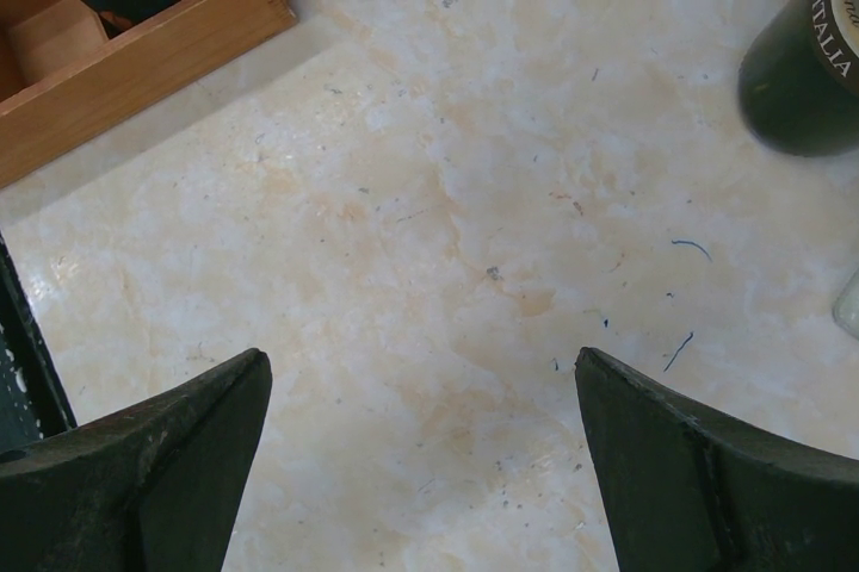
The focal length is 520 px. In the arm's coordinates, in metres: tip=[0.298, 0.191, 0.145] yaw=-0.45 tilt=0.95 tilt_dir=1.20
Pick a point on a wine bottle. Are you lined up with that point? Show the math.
Wine bottle: at (842, 64)
Where the gripper would land, going straight down: (454, 345)
Offset right in the image ≈ 0.148 m
Offset up in the image ≈ 0.106 m
Image right, in the arm's axes = (cos(yaw), sin(yaw)) = (cos(-0.45), sin(-0.45)) = (0.900, -0.435)
Image up, in the arm's axes = (-sin(yaw), cos(yaw)) = (0.435, 0.900)
Move = offset right × image right + offset up × image up = 0.148 × (0.900, -0.435) + 0.106 × (0.435, 0.900) = (0.179, 0.031) m
New position = tip + move = (0.298, 0.191) + (0.179, 0.031) = (0.477, 0.222) m
Distance to move = √(0.179² + 0.031²) = 0.182 m
Lined up (within 0.02 m)? 0.182 ≥ 0.02, so no
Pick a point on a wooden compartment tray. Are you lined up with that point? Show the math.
Wooden compartment tray: at (66, 72)
Where the gripper would land, going straight down: (454, 345)
Offset right in the image ≈ -0.199 m
Offset up in the image ≈ 0.141 m
Image right, in the arm's axes = (cos(yaw), sin(yaw)) = (cos(-0.45), sin(-0.45)) = (0.900, -0.435)
Image up, in the arm's axes = (-sin(yaw), cos(yaw)) = (0.435, 0.900)
Move = offset right × image right + offset up × image up = -0.199 × (0.900, -0.435) + 0.141 × (0.435, 0.900) = (-0.118, 0.213) m
New position = tip + move = (0.298, 0.191) + (-0.118, 0.213) = (0.180, 0.404) m
Distance to move = √((-0.118)² + 0.213²) = 0.244 m
Lined up (within 0.02 m)? 0.244 ≥ 0.02, so no
